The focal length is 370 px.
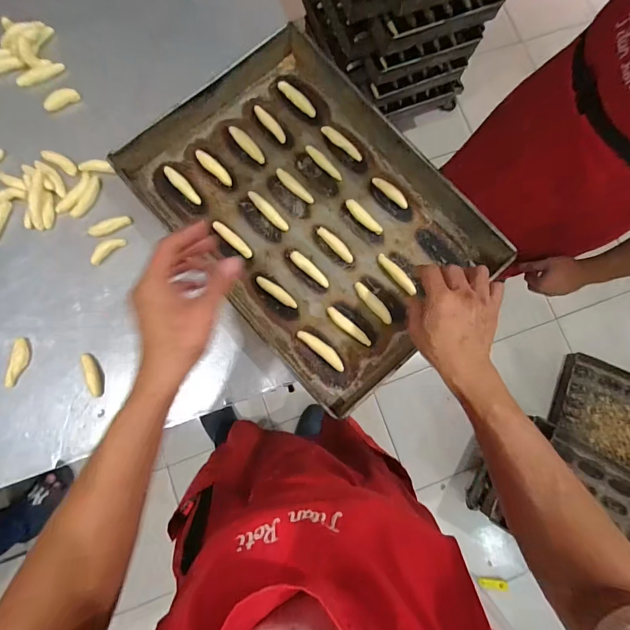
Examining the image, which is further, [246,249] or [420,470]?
[420,470]

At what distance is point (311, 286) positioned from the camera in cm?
57.8

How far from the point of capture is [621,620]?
0.898 ft

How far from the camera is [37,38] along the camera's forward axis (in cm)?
59.7

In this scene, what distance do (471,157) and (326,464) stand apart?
79.5cm

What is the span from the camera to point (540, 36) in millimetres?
1641

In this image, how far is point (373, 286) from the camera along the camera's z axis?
58.6cm

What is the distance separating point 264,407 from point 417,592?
3.977 feet

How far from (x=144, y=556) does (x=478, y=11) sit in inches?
79.19

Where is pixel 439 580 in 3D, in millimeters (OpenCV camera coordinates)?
(85, 182, 251)

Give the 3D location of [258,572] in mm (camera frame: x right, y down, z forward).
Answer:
(-43, 196, 281)

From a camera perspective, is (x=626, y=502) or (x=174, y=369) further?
(x=626, y=502)

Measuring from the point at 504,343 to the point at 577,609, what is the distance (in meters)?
1.219

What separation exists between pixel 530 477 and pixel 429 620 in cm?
20.3

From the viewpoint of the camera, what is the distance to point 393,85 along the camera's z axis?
1.271 meters

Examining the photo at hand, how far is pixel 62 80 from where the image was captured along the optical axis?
60.4 centimetres

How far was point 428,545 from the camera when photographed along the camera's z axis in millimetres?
286

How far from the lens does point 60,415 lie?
1.745 feet

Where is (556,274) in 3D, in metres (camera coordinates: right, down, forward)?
(0.481, -0.081, 0.733)

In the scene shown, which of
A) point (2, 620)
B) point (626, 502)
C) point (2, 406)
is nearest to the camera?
point (2, 620)

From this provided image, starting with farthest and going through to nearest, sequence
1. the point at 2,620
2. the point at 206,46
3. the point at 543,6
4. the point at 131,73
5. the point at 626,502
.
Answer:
1. the point at 543,6
2. the point at 626,502
3. the point at 206,46
4. the point at 131,73
5. the point at 2,620

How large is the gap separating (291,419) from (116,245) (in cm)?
104.2

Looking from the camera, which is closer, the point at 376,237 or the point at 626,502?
the point at 376,237
